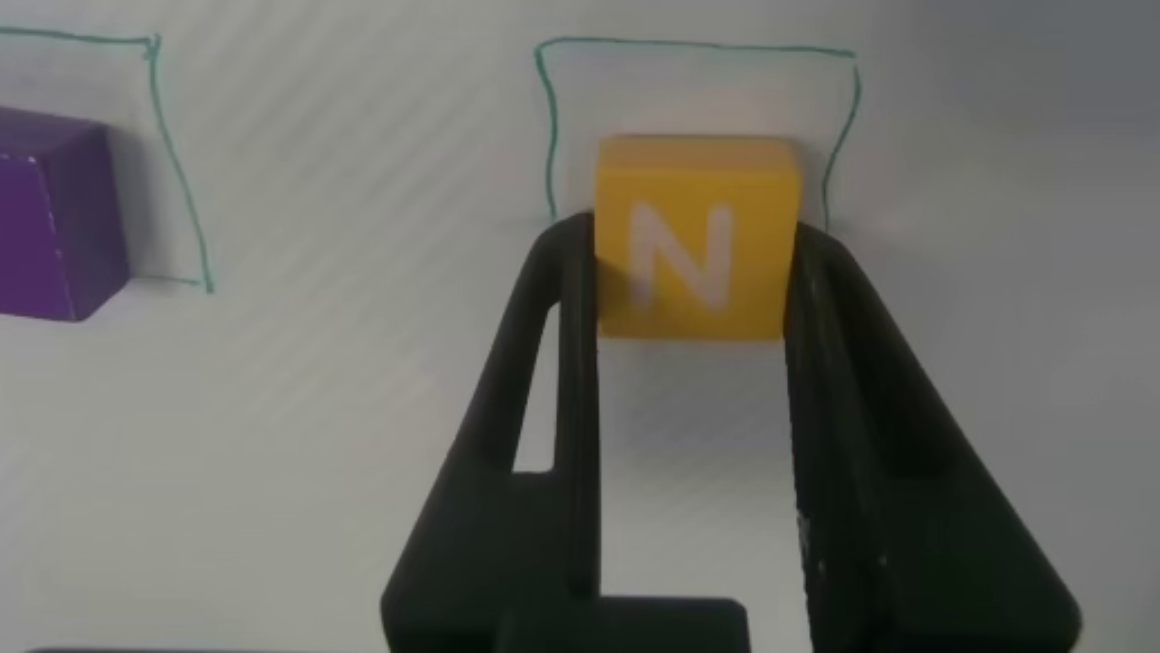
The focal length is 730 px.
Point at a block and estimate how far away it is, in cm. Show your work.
Pixel: (19, 212)
Edges: (23, 111), (23, 315)
Size in pixels = 315 - 111 = 204 px
Physical size ≈ 3.2 cm
Depth = focal length · physical size / size in pixels = 730 · 3.2 / 204 = 11.5 cm
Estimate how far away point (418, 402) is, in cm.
14.3
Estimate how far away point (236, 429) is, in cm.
14.5
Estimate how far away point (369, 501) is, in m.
0.15
